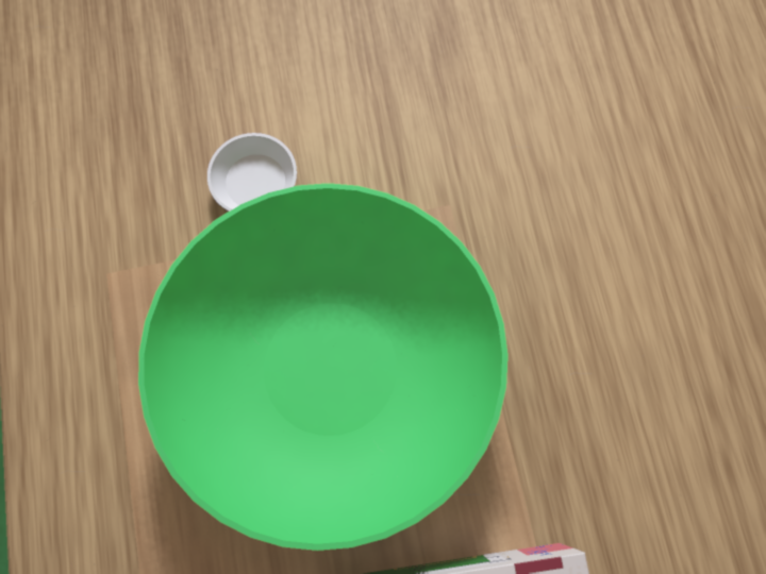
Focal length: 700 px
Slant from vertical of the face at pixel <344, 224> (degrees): 41°
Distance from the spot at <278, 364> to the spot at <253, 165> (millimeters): 134 mm
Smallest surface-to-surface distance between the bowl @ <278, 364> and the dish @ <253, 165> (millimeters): 25 mm
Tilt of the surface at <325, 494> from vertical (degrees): 51°
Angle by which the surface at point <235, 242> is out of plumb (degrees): 30°
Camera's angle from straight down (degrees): 15°
